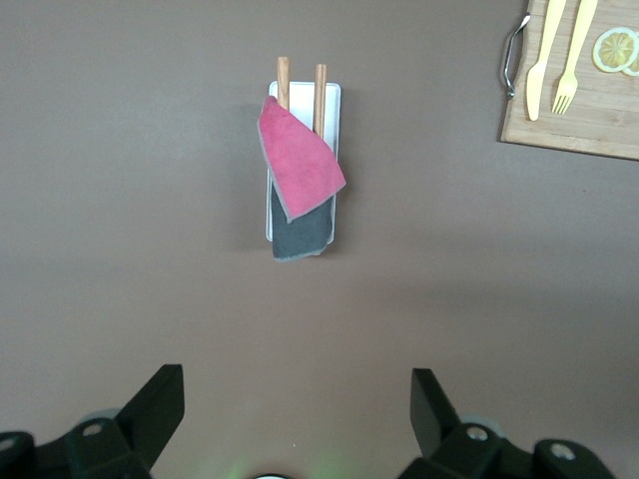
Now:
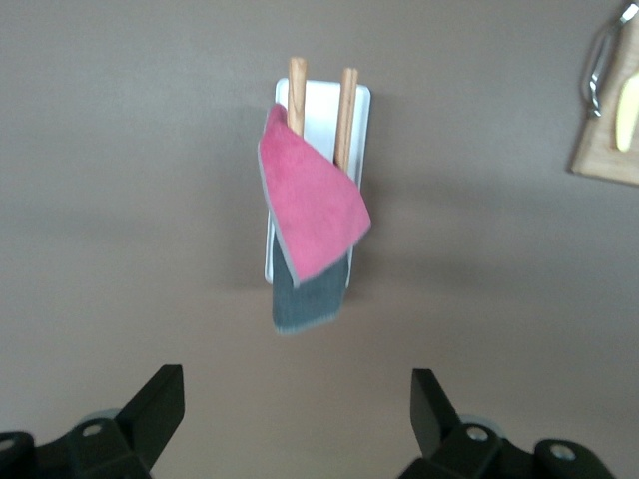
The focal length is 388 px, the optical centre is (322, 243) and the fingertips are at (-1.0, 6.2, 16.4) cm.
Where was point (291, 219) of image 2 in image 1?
[283, 170]
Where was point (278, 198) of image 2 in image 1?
[273, 155]
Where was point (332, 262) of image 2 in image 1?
[316, 205]
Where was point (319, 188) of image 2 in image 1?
[303, 147]
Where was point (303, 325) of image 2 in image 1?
[296, 256]
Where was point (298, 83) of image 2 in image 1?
[283, 73]
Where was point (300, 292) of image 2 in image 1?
[292, 228]
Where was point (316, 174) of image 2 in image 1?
[299, 137]
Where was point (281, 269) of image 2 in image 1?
[277, 210]
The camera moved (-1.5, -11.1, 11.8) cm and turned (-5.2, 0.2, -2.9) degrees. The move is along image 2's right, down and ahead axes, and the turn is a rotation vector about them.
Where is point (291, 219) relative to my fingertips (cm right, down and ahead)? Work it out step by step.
Match in image 1: (283, 170)
Lens distortion: small
Without the rotation = (283, 170) rotated by (5.2, -0.2, 2.9) degrees = (285, 131)
Disparity in y = 131 - 219 = -88 px
Pixels from centre = 131 - 243 = -112 px
Depth = (focal length * move down - pixels from centre * move ahead) / disparity = (388 * (-11.1) - (-112) * 11.8) / (-88) = (-4306.8 - (-1321.6)) / (-88) = -2985.2 / (-88) = 33.9 cm
Right of the camera = (x - centre x) * depth / focal length = (291 - 322) * 33.9 / 388 = -2.7 cm
Down from the camera = (y - centre y) * depth / focal length = (219 - 243) * 33.9 / 388 = -2.1 cm
From the fingertips = (right, down, depth) - fingertips = (-2.7, -2.1, 33.9) - (-1.0, 6.2, 16.4) = (-1.7, -8.3, 17.5) cm
Would closing now pinch that exact spot? no
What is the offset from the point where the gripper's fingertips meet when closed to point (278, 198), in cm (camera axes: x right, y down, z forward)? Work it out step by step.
Match in image 1: (273, 155)
Lens distortion: small
Without the rotation = (273, 155) rotated by (5.2, -0.2, 2.9) degrees = (276, 115)
Disparity in y = 115 - 198 = -83 px
Pixels from centre = 115 - 243 = -128 px
Depth = (focal length * move down - pixels from centre * move ahead) / disparity = (388 * (-11.1) - (-128) * 11.8) / (-83) = (-4306.8 - (-1510.4)) / (-83) = -2796.4 / (-83) = 33.7 cm
Right of the camera = (x - centre x) * depth / focal length = (278 - 322) * 33.7 / 388 = -3.8 cm
Down from the camera = (y - centre y) * depth / focal length = (198 - 243) * 33.7 / 388 = -3.9 cm
From the fingertips = (right, down, depth) - fingertips = (-3.8, -3.9, 33.7) - (-1.0, 6.2, 16.4) = (-2.8, -10.1, 17.3) cm
Would closing now pinch that exact spot? no
